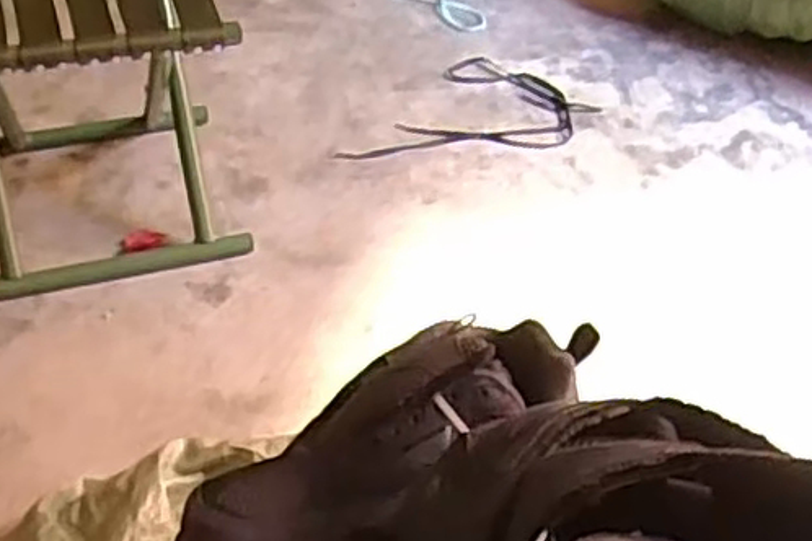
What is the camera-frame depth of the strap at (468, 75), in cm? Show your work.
Edge pixels: (333, 154), (571, 139)
Real size parallel to the image plane ≈ 31.5 cm
Size in pixels = sqrt((571 - 333)^2 + (154 - 139)^2) = 238 px
Focal length ≈ 1010 px
Distance from the camera = focal length * real size / size in pixels = 1010 * 31.5 / 238 = 133.7 cm
